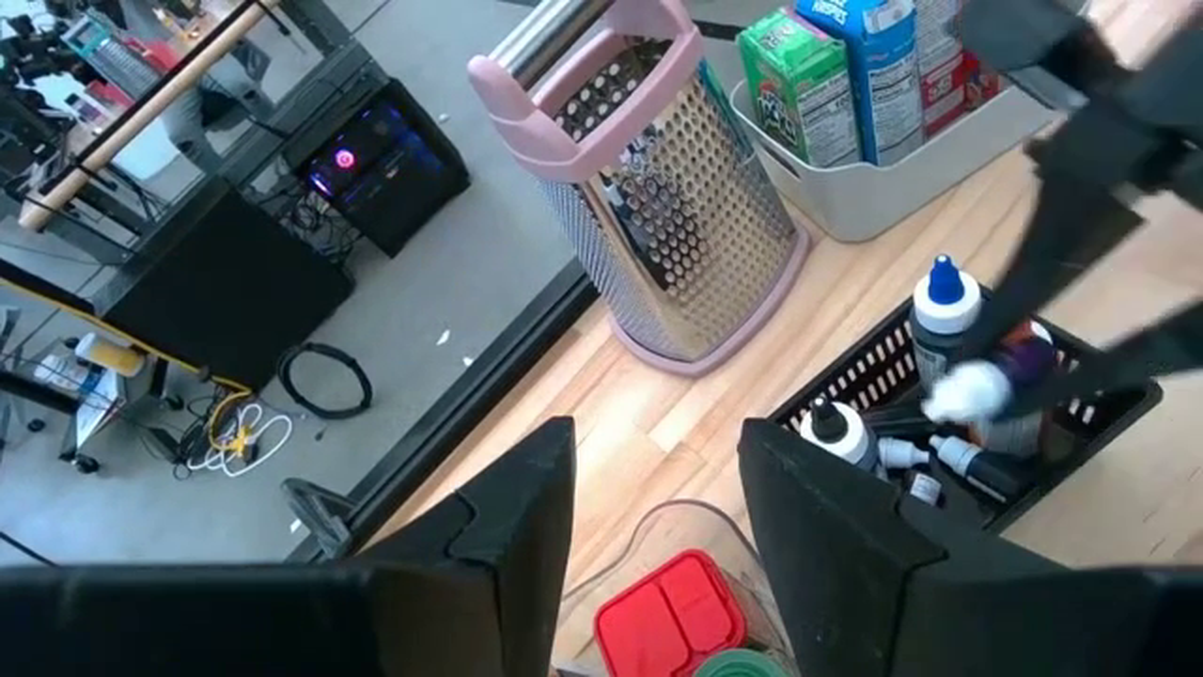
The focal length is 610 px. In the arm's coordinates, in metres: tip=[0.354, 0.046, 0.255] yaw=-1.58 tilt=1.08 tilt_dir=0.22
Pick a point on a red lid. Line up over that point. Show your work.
Red lid: pixel (671, 612)
Going straight down, the gripper lands: below the picture
Error right in the picture ≈ -0.058 m
Error up in the picture ≈ 0.025 m
Picture right, in the arm's axes = (cos(yaw), sin(yaw)) = (cos(-1.58), sin(-1.58)) = (-0.009, -1.000)
Picture up, in the arm's axes = (-sin(yaw), cos(yaw)) = (1.000, -0.009)
Move = error right · picture right + error up · picture up = -0.058 · (-0.009, -1.000) + 0.025 · (1.000, -0.009) = (0.026, 0.058) m
Goal = tip + move = (0.354, 0.046) + (0.026, 0.058) = (0.380, 0.104) m
Length of the move = √(0.026² + 0.058²) = 0.064 m
Lined up before the move (within 0.02 m)? 0.064 ≥ 0.02, so no
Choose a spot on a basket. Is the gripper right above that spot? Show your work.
Basket: pixel (1068, 463)
Going straight down, the gripper lands: below the picture
Error right in the picture ≈ 0.120 m
Error up in the picture ≈ 0.072 m
Picture right, in the arm's axes = (cos(yaw), sin(yaw)) = (cos(-1.58), sin(-1.58)) = (-0.009, -1.000)
Picture up, in the arm's axes = (-sin(yaw), cos(yaw)) = (1.000, -0.009)
Move = error right · picture right + error up · picture up = 0.120 · (-0.009, -1.000) + 0.072 · (1.000, -0.009) = (0.071, -0.121) m
Goal = tip + move = (0.354, 0.046) + (0.071, -0.121) = (0.425, -0.075) m
Length of the move = √(0.071² + (-0.121)²) = 0.140 m
Lined up (within 0.02 m)? 0.140 ≥ 0.02, so no
